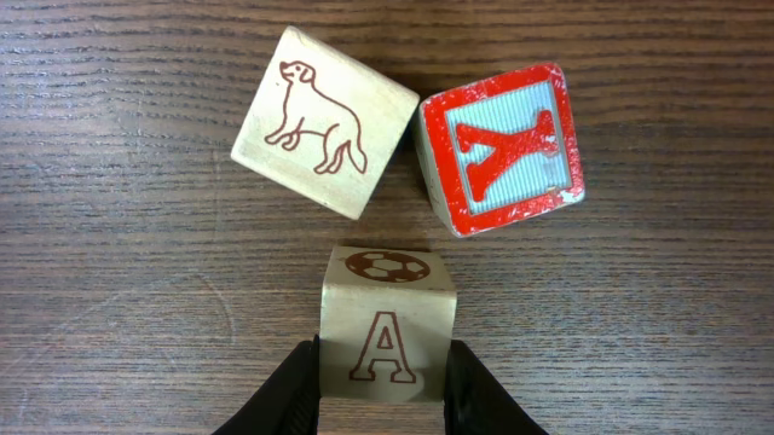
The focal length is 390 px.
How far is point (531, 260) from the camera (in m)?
0.118
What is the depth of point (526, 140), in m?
0.080
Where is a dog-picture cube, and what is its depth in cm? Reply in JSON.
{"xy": [329, 115], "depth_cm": 7.9}
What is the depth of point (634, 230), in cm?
11.7
